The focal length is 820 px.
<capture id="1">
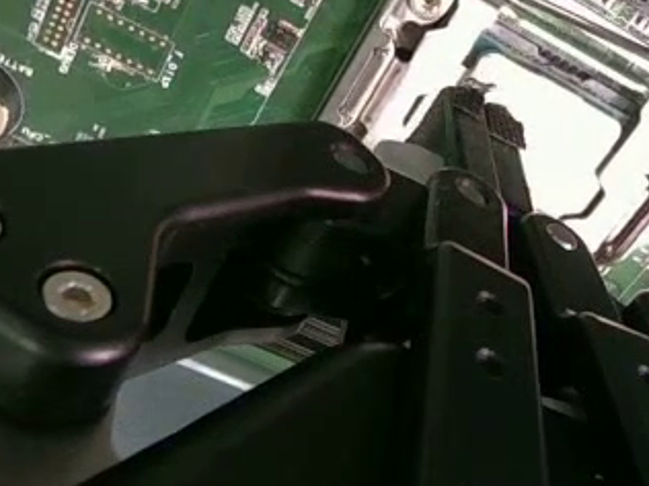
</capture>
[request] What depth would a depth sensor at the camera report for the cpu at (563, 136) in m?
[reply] 0.181 meters.
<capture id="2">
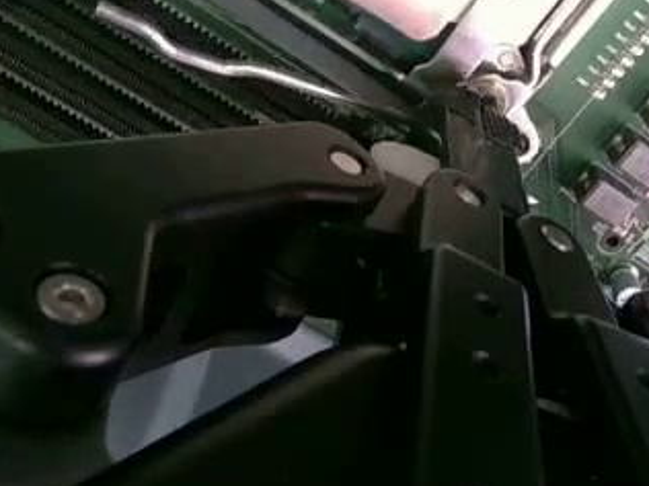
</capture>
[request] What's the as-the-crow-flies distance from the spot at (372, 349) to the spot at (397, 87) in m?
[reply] 0.076 meters.
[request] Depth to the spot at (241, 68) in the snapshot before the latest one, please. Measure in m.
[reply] 0.186 meters.
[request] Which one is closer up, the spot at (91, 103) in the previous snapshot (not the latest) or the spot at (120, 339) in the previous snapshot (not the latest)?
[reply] The spot at (120, 339) in the previous snapshot (not the latest).
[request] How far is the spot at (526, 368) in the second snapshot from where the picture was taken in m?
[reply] 0.087 meters.
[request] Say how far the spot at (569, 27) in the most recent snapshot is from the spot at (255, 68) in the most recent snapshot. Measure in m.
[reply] 0.060 meters.
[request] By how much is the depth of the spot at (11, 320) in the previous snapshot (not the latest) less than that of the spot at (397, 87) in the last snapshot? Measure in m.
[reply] 0.085 meters.
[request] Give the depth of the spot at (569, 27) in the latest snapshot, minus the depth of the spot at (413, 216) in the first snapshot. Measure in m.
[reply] 0.025 meters.
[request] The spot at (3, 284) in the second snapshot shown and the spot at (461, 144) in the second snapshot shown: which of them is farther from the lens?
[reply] The spot at (461, 144) in the second snapshot shown.
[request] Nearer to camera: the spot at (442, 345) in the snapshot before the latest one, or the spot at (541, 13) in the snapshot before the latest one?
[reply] The spot at (442, 345) in the snapshot before the latest one.
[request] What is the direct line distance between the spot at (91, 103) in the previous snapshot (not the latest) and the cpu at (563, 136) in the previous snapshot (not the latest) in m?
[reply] 0.110 meters.
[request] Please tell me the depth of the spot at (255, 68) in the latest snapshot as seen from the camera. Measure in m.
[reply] 0.157 meters.
